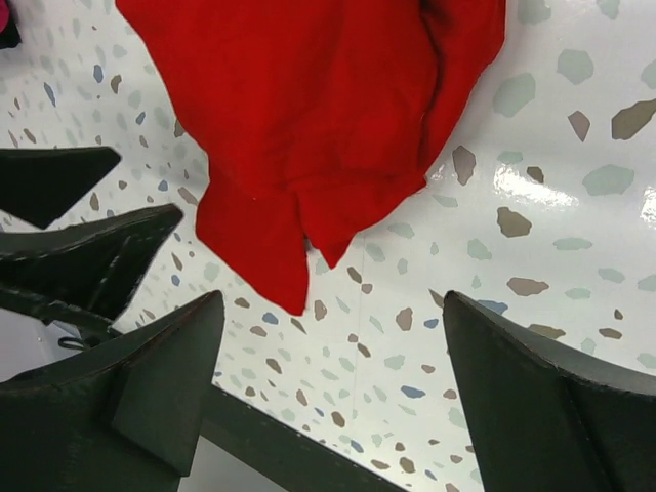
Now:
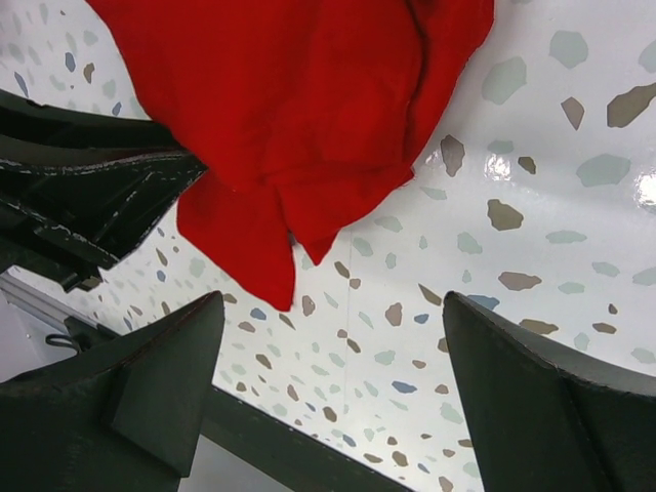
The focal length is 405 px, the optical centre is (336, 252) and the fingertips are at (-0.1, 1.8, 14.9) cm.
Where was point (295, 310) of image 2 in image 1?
[307, 315]
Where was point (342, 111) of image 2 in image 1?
[362, 121]
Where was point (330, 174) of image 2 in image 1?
[348, 181]
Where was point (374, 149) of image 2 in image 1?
[391, 157]
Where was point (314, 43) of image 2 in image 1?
[337, 59]
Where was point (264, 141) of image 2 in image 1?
[288, 149]
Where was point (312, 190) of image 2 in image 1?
[330, 195]
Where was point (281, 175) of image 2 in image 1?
[301, 182]
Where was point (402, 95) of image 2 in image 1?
[417, 108]
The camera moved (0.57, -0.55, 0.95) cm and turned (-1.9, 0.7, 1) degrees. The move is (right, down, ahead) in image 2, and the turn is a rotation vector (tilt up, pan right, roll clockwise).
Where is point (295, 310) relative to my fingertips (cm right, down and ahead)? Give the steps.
In image 1: (307, 315)
Lens distortion: small
With the camera's turn undone = (307, 315) rotated by (1.9, -0.7, -1) degrees = (303, 302)
Shift in x = 303 − 295 = 8 px, too small to triangulate
Depth ≈ 32.1 cm
Right of the camera = (x − centre x) × depth / focal length = (295 − 336) × 32.1 / 405 = -3.2 cm
Down from the camera = (y − centre y) × depth / focal length = (310 − 252) × 32.1 / 405 = 4.6 cm
Offset = (right, down, depth) − fingertips = (-3.2, 4.6, 32.1) − (-0.1, 1.8, 14.9) = (-3.1, 2.8, 17.2) cm
Between the fingers? no
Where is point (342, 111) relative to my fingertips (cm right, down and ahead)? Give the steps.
In image 1: (362, 121)
Lens distortion: small
With the camera's turn undone = (362, 121) rotated by (1.9, -0.7, -1) degrees = (355, 106)
Shift in x = 355 − 342 = 13 px
Pixels from centre = 355 − 336 = 19 px
Depth = (focal length × move right − pixels from centre × move ahead) / shift = (405 × 0.57 − 19 × 0.95) / 13 = (230.85 − 18.05) / 13 = 212.8 / 13 = 16.4 cm
Right of the camera = (x − centre x) × depth / focal length = (342 − 336) × 16.4 / 405 = 0.2 cm
Down from the camera = (y − centre y) × depth / focal length = (111 − 252) × 16.4 / 405 = -5.7 cm
Offset = (right, down, depth) − fingertips = (0.2, -5.7, 16.4) − (-0.1, 1.8, 14.9) = (0.3, -7.5, 1.5) cm
Between the fingers? no
